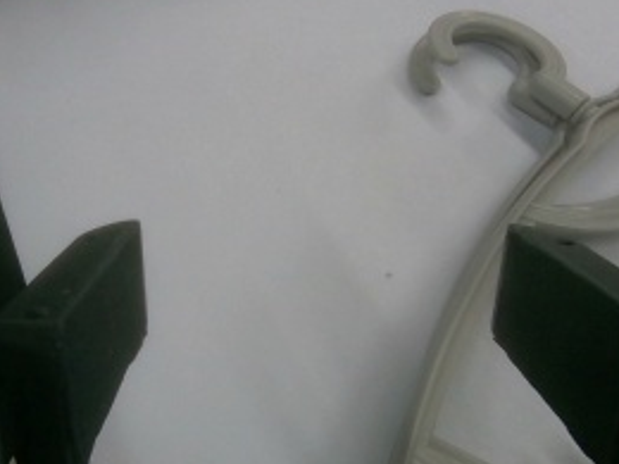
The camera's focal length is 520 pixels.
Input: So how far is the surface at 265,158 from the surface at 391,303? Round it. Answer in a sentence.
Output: It's about 0.09 m.
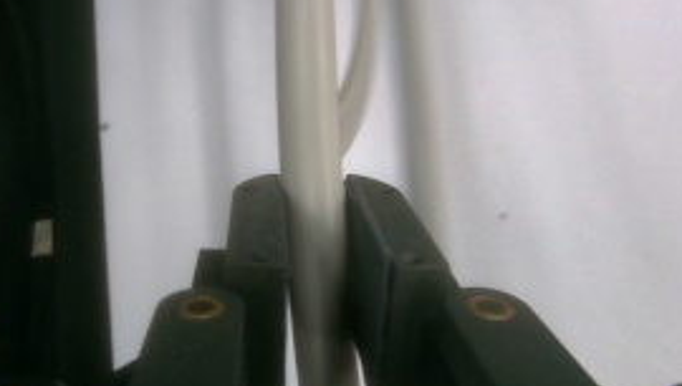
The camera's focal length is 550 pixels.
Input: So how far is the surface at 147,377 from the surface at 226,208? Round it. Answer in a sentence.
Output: It's about 0.14 m.
